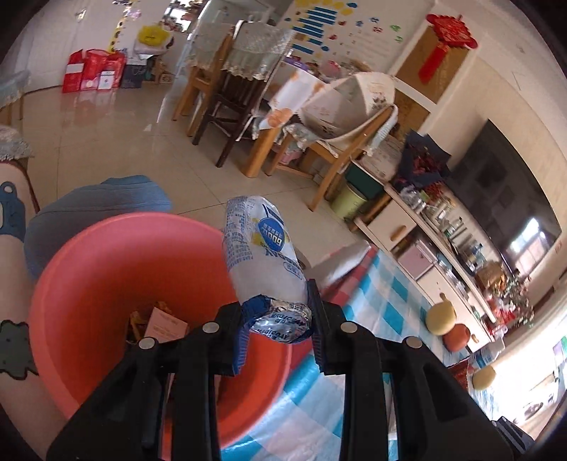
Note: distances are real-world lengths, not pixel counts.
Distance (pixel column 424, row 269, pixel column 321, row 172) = 1.19 m.
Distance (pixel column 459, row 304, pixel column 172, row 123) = 2.71 m.
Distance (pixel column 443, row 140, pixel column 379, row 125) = 0.70 m.
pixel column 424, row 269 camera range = 1.25 m.
